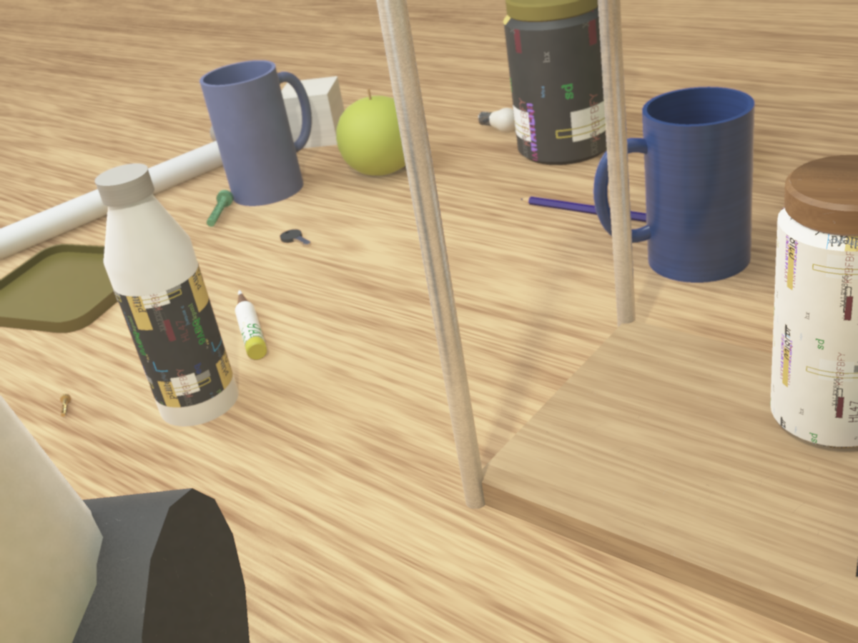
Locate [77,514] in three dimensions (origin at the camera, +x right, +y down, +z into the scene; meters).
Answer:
(-0.105, 0.057, 0.289)

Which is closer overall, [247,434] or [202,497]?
[202,497]

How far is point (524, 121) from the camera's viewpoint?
2.806 feet

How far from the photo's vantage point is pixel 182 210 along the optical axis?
2.985ft

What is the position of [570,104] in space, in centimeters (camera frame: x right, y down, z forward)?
(12.1, -18.6, 82.8)

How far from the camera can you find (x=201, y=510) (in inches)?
13.42

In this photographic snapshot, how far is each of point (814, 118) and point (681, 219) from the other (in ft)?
1.012

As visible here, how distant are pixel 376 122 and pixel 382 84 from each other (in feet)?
0.981

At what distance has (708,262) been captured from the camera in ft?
2.140

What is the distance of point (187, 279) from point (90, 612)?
0.307 metres

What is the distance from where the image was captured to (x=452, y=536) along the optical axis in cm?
49.2

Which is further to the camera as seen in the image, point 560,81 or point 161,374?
point 560,81

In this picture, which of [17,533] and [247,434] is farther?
[247,434]

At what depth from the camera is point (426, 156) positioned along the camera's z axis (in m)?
0.405

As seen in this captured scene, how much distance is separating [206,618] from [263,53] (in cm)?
112.8

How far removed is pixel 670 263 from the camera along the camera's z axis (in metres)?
0.664

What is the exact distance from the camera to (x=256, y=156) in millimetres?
865
